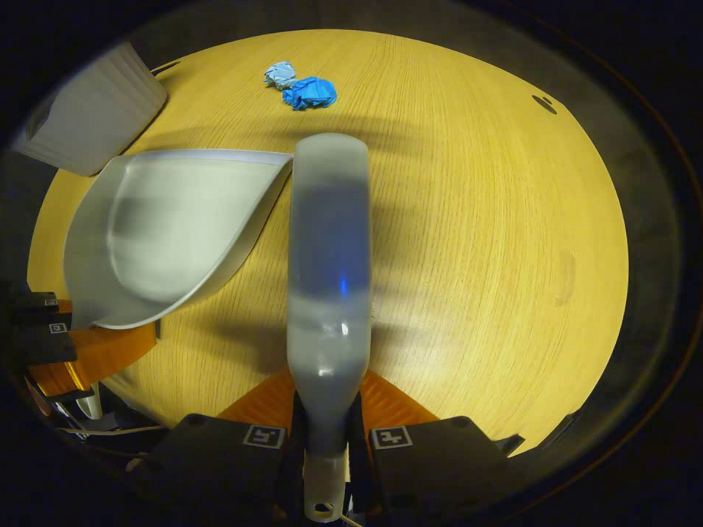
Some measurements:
- Give an estimate of the distance between the point at (247, 295) and the broom @ (329, 249). Report lengths in millimeters.
= 125
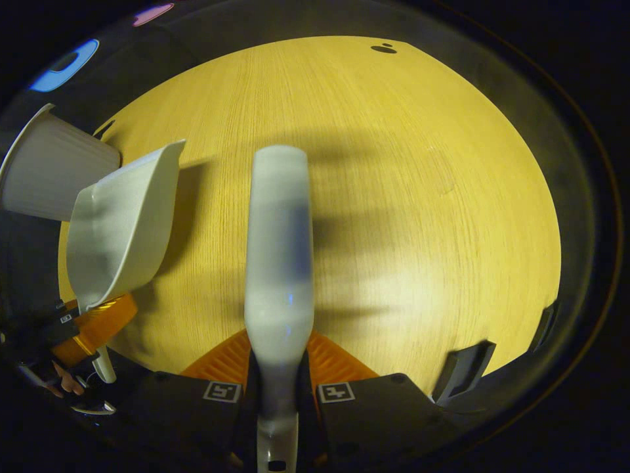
- Give an estimate of the distance between the point at (193, 159) and the point at (255, 320). Report lengths in millimeters.
= 228
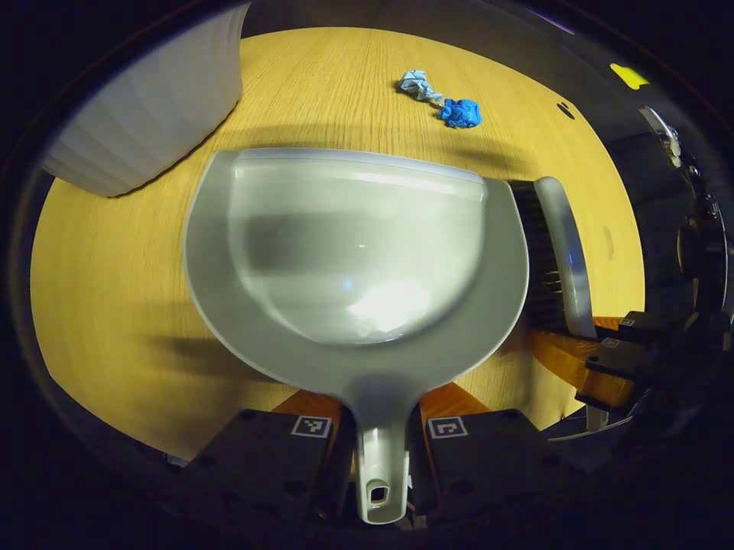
- Give an estimate of the distance between the point at (326, 186) and the dustpan @ (355, 252). Report lengths in millimeters.
= 50
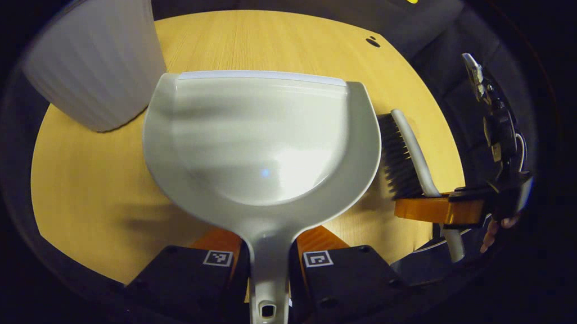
- Give an estimate of the distance between the point at (365, 253) and the point at (350, 258). Report lengths in millimeters.
= 9
